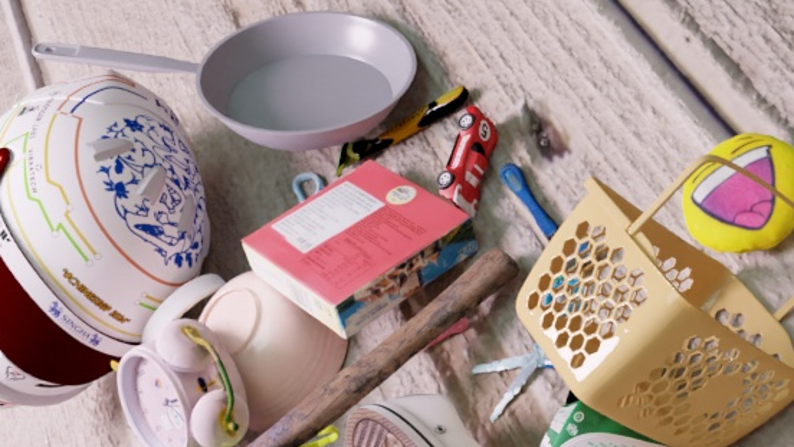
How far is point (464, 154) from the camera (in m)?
1.099
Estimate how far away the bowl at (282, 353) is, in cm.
114.8
